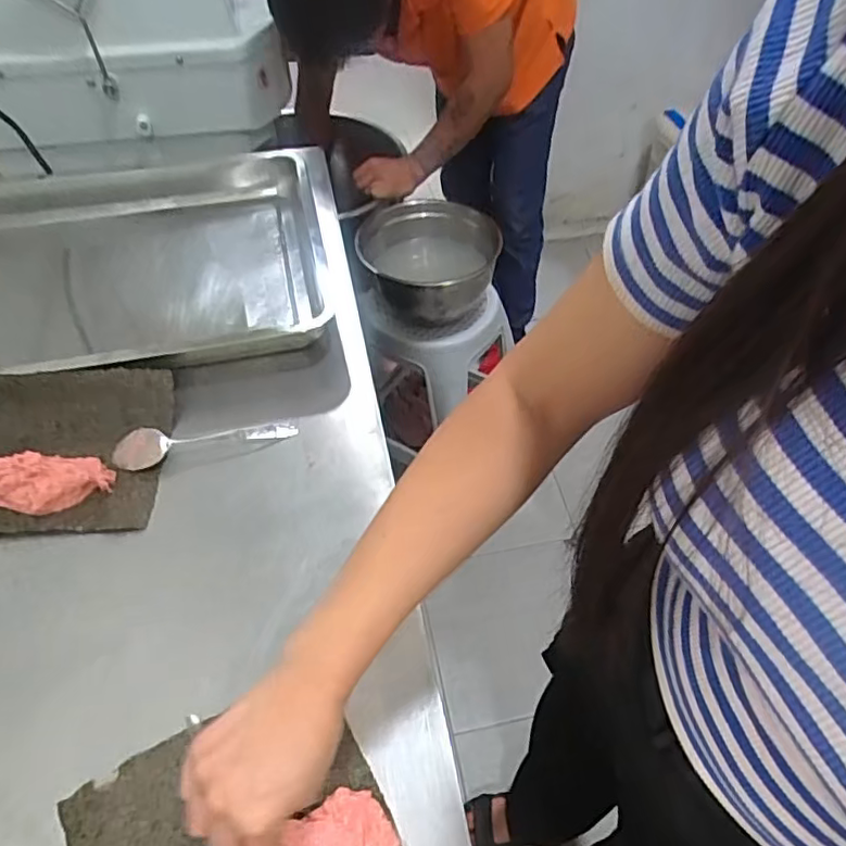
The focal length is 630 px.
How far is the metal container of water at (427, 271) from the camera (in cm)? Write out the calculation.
Edges: (355, 250), (500, 250)
Actual size across the view: about 29.2 cm
Size in pixels = 500 - 355 = 145 px
Distance from the camera = focal length * actual size / size in pixels = 630 * 29.2 / 145 = 126.9 cm
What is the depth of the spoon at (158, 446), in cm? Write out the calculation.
Edges: (111, 464), (294, 423)
Actual size across the view: about 18.6 cm
Size in pixels = sqrt((294 - 111)^2 + (464 - 423)^2) = 188 px
Distance from the camera = focal length * actual size / size in pixels = 630 * 18.6 / 188 = 62.3 cm
